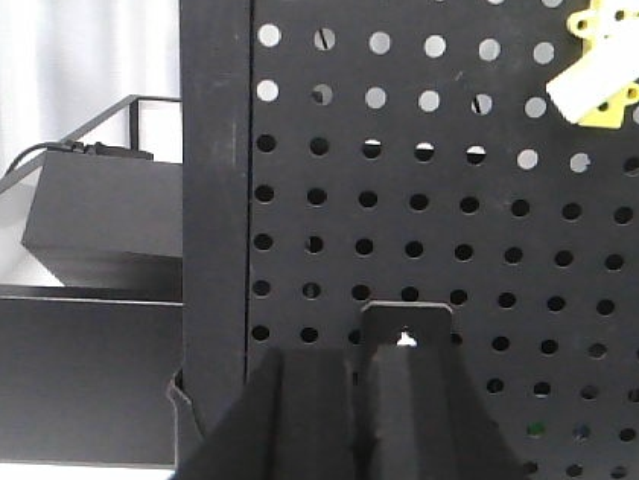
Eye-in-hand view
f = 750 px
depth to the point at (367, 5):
8.2 inches
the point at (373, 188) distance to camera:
9.0 inches
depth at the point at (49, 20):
36.4 inches
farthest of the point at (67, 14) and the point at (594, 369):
The point at (67, 14)
